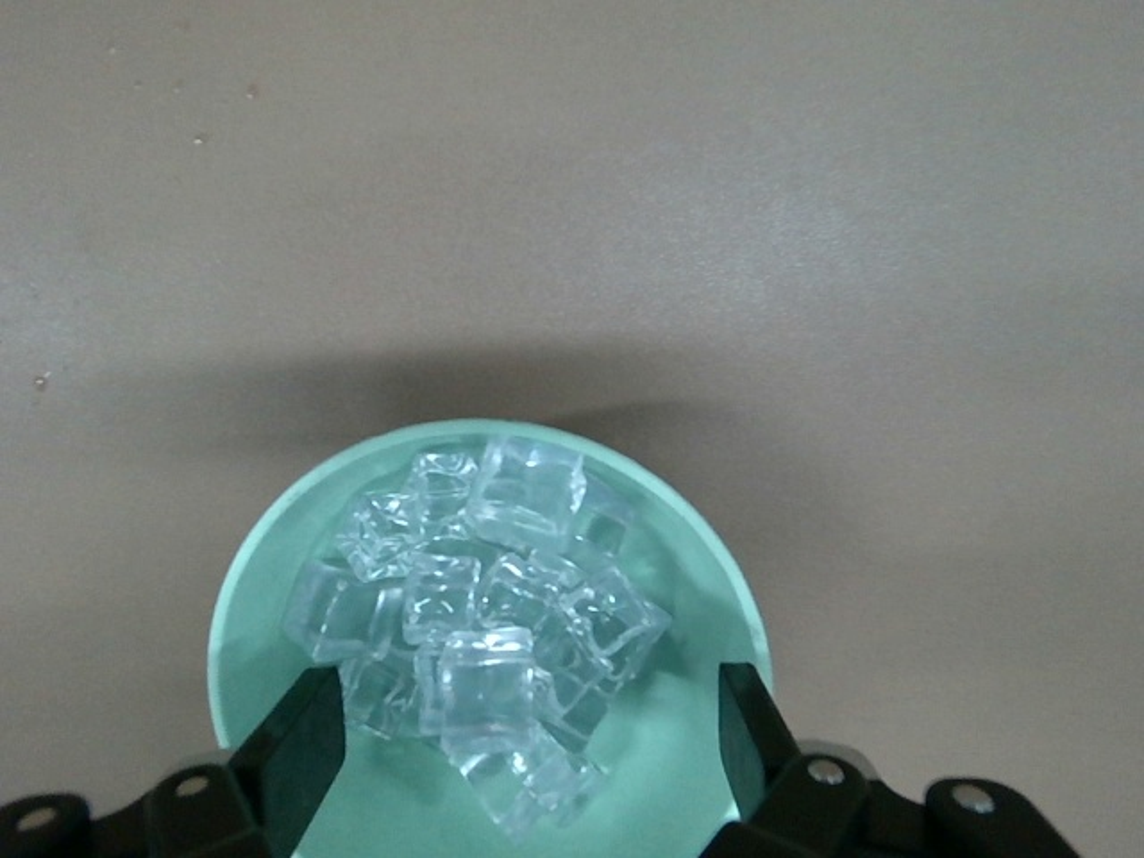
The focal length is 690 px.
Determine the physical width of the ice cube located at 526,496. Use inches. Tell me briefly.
I'd say 1.0 in.
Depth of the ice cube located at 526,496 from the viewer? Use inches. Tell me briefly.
Roughly 6.8 in from the viewpoint.
